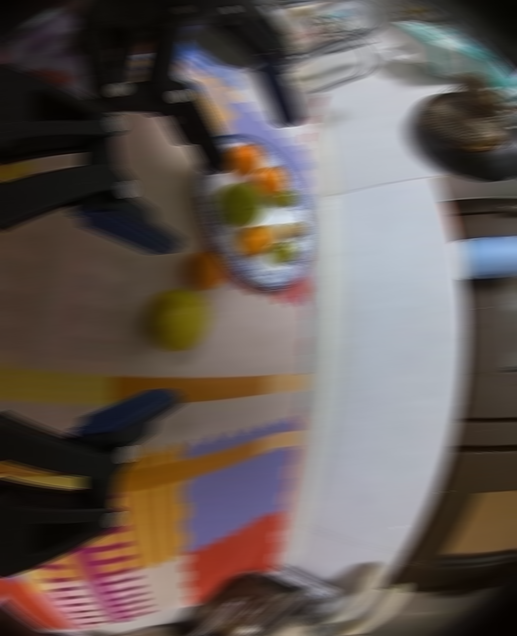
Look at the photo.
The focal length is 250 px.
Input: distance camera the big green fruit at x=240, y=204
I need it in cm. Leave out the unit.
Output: 22.0
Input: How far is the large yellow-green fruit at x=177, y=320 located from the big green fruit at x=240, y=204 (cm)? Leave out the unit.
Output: 13.2
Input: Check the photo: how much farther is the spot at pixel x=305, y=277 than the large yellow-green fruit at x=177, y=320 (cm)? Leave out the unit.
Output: 19.3
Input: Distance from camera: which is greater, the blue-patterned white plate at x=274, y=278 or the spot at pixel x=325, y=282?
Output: spot at pixel x=325, y=282
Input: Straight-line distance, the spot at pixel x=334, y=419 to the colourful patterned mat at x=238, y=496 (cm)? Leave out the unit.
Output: 17.6
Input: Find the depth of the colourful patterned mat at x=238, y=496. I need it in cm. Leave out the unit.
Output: 26.3
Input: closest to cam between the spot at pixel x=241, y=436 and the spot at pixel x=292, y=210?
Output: spot at pixel x=241, y=436
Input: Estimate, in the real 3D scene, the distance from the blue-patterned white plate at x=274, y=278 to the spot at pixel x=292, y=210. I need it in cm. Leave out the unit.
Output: 13.3
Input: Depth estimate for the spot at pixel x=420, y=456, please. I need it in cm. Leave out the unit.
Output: 22.2
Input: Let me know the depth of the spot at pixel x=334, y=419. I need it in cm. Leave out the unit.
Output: 32.3
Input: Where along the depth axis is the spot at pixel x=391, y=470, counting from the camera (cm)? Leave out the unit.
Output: 24.3
